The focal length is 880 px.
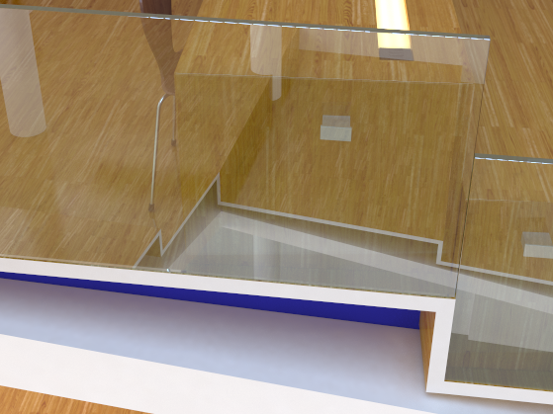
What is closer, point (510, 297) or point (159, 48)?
point (159, 48)

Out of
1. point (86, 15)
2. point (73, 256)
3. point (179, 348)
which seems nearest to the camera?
point (86, 15)

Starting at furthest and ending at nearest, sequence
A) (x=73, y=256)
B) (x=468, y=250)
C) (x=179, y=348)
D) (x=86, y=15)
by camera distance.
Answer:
1. (x=179, y=348)
2. (x=73, y=256)
3. (x=468, y=250)
4. (x=86, y=15)

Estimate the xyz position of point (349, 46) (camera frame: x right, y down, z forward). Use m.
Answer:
(0.17, -0.38, 2.04)

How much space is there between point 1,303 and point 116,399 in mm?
466

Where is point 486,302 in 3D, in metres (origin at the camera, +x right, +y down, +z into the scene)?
(0.58, 0.26, 2.41)

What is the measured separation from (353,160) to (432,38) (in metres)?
0.39

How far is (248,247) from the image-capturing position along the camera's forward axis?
242cm

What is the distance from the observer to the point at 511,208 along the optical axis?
223cm

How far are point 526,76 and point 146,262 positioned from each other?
1410 mm

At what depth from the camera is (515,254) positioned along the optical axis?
2.30m

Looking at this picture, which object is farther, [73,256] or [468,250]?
[73,256]

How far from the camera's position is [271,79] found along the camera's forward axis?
6.97 feet

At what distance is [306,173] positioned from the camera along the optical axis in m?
2.26

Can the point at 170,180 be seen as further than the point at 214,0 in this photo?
No

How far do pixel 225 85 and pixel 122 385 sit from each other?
3.52ft

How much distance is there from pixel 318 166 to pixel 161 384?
0.90m

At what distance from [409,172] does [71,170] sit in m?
0.90

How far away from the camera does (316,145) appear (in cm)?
221

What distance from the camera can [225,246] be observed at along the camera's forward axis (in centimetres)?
243

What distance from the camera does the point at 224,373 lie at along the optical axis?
104 inches

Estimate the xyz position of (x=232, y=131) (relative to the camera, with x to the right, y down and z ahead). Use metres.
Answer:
(-0.11, -0.19, 2.22)

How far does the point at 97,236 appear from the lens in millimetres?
2478
